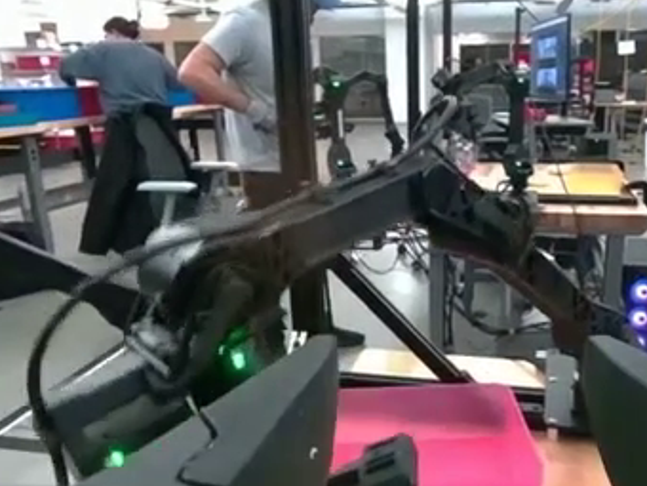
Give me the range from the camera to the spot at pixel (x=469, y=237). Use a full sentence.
The camera is separated from the spot at pixel (x=469, y=237) by 489 mm.

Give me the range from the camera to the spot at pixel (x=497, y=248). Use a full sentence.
The camera is separated from the spot at pixel (x=497, y=248) by 497 mm.

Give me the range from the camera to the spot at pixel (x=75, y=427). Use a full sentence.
The camera is separated from the spot at pixel (x=75, y=427) by 344 mm.

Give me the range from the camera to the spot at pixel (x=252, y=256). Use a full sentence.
The camera is separated from the spot at pixel (x=252, y=256) by 372 mm.

